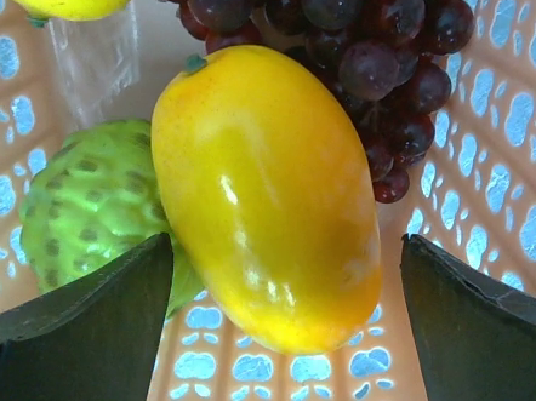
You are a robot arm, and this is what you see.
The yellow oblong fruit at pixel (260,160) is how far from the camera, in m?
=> The camera is 0.127 m from the yellow oblong fruit at pixel (260,160).
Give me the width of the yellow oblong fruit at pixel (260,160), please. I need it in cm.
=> I'd say 6.2 cm.
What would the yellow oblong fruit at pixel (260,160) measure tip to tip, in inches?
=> About 3.7 in.
